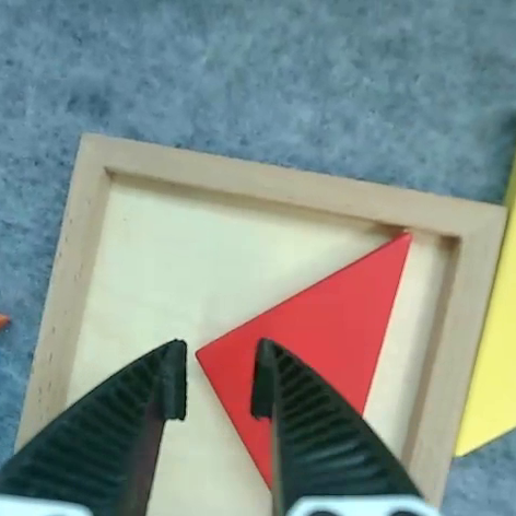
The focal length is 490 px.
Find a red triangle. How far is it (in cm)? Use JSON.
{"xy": [327, 329], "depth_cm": 13.7}
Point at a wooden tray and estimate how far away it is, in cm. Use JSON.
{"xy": [294, 189], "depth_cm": 13.9}
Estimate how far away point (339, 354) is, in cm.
13.6
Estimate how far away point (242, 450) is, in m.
0.146
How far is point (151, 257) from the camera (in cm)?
15.3
